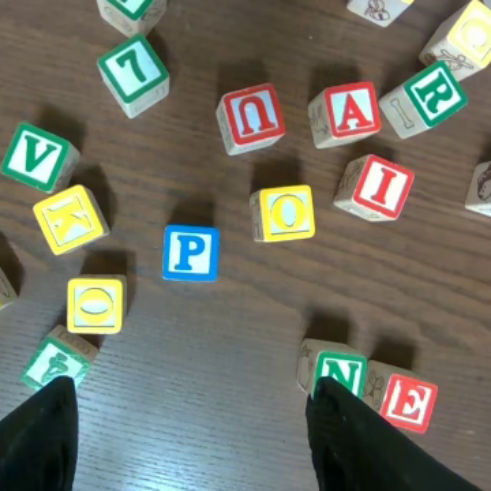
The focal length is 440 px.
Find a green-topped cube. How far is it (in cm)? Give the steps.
Position in the image: (134, 70)
Edge pixels: (110, 92), (158, 60)
Size in the image = sqrt((158 - 110)^2 + (92 - 60)^2) = 58 px
Actual size: about 3.1 cm
Depth = focal length * actual size / size in the image = 440 * 3.1 / 58 = 23.5 cm
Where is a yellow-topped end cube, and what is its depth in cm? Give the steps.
Position in the image: (97, 292)
Edge pixels: (67, 304), (124, 304)
Size in the image = 124 - 67 = 57 px
Actual size: about 3.1 cm
Depth = focal length * actual size / size in the image = 440 * 3.1 / 57 = 23.9 cm
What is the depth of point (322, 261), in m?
0.281
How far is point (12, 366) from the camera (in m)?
0.271
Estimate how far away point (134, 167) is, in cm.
27.2
